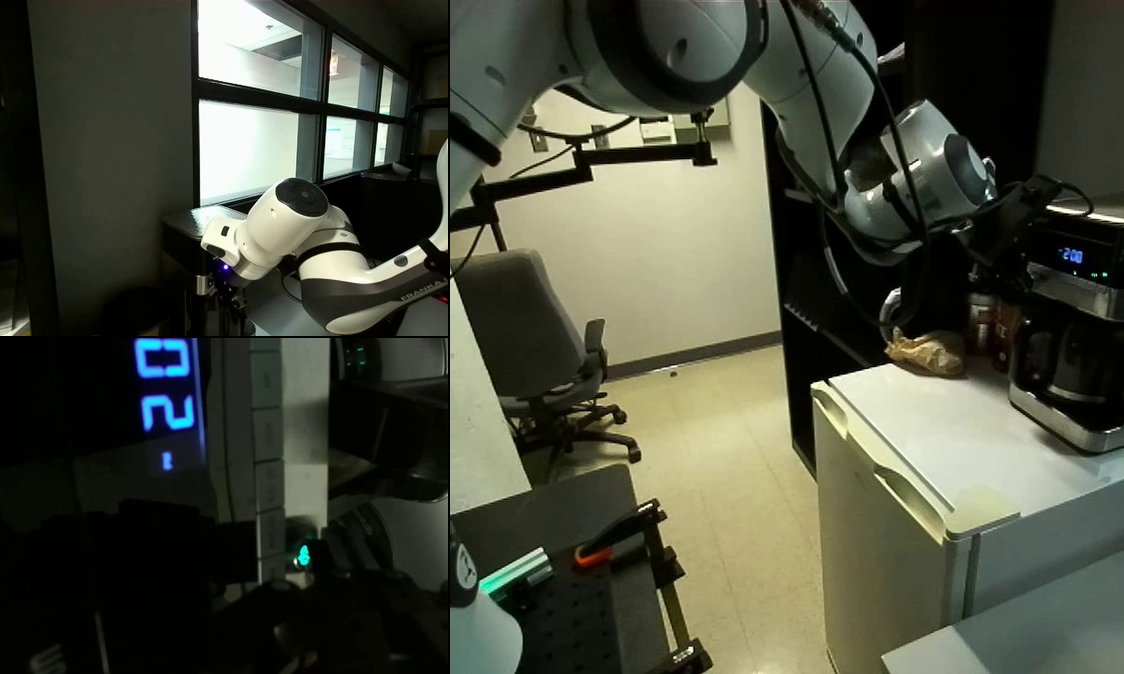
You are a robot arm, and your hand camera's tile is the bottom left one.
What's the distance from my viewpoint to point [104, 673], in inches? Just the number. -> 4.2
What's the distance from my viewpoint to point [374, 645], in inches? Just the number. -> 3.5
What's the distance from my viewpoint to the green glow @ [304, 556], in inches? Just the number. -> 6.3
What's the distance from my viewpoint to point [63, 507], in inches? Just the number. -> 3.7
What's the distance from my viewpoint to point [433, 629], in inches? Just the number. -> 3.7
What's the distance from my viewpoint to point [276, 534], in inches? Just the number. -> 5.7
